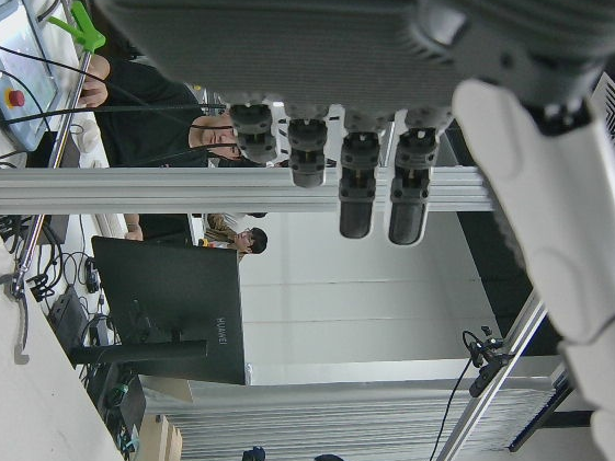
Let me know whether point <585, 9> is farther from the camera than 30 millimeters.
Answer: Yes
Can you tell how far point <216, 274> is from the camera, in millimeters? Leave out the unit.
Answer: 1128
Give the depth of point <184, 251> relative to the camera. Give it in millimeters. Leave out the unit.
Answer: 1094
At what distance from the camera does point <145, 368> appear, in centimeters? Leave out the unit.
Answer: 143.7
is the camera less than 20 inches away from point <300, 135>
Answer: Yes
